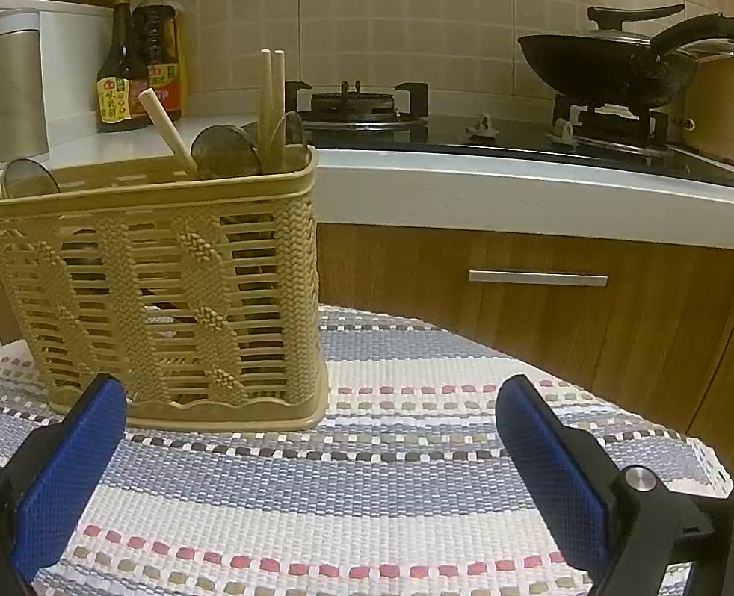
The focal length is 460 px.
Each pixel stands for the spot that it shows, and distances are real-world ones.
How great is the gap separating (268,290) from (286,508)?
108 millimetres

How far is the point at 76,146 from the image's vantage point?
0.569 metres

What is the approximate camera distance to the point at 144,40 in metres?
0.699

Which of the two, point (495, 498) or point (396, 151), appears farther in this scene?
point (396, 151)

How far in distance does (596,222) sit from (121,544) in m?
0.426

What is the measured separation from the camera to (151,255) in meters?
0.195

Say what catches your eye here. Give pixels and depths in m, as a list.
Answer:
- mat (317, 556): 0.183 m

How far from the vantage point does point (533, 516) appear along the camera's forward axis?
19.9cm

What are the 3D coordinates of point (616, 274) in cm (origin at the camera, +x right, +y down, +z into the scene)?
(25.2, -1.8, 41.5)

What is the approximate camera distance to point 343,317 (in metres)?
0.362

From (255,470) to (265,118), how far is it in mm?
176

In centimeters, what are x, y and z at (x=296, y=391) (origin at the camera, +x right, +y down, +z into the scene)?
(-3.8, 5.1, 24.5)

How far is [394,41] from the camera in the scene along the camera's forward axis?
83.1 cm

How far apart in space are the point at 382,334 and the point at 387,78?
709 millimetres

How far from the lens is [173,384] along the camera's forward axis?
233mm

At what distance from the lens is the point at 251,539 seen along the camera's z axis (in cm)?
18.8

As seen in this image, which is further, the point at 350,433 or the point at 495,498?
the point at 350,433

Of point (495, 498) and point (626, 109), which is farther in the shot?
point (626, 109)
